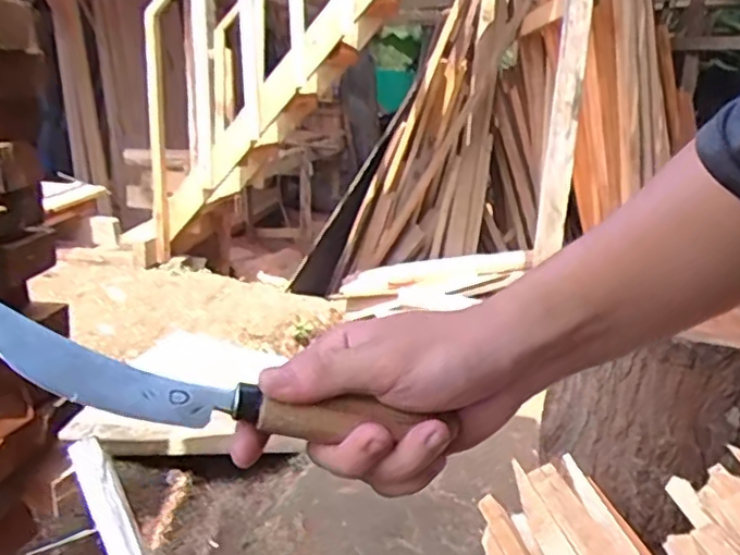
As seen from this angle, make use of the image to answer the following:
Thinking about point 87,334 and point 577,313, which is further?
point 87,334

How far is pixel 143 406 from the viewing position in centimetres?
27.2

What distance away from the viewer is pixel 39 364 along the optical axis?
0.897 feet

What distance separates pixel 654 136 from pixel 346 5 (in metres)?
1.33

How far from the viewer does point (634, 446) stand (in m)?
0.92

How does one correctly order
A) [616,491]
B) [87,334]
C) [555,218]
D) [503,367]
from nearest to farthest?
[503,367]
[616,491]
[87,334]
[555,218]

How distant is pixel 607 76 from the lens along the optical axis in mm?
2533

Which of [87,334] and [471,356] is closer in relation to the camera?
[471,356]

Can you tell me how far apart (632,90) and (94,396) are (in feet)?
8.94

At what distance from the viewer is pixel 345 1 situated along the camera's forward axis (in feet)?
8.82

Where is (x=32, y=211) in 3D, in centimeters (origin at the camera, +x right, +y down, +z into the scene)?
(-48.7, -9.5, 99.5)

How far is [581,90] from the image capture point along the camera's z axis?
245.4 centimetres

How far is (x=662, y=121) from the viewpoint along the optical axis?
2.59 meters

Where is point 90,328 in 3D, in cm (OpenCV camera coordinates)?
(-90.2, 16.4, 222.4)

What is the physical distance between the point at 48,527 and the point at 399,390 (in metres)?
1.23

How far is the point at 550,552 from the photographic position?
65.7 cm

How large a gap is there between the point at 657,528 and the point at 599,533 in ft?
1.13

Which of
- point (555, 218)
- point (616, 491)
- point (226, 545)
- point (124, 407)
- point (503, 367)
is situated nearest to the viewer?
point (124, 407)

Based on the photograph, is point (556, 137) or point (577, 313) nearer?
point (577, 313)

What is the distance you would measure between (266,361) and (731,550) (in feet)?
5.67

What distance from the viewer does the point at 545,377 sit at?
320 mm

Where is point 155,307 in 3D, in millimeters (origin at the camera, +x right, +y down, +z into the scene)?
(-773, 108, 2468)

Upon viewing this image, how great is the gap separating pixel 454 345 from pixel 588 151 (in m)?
2.41
